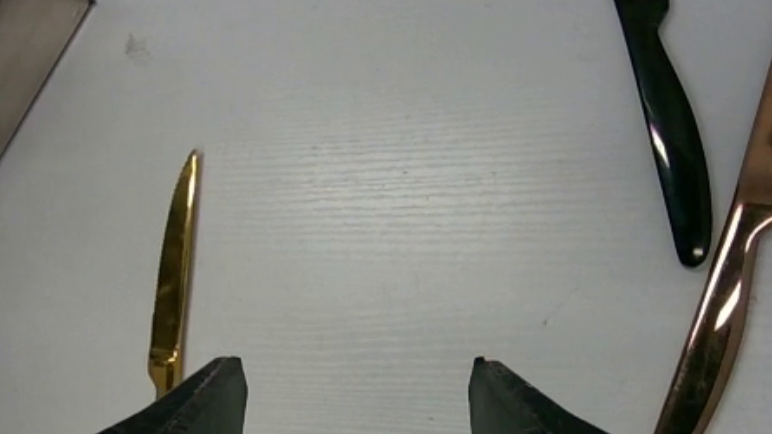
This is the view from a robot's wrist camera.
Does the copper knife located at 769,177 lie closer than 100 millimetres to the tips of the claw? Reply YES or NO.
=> NO
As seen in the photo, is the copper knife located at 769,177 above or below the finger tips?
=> above
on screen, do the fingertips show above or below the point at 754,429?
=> above
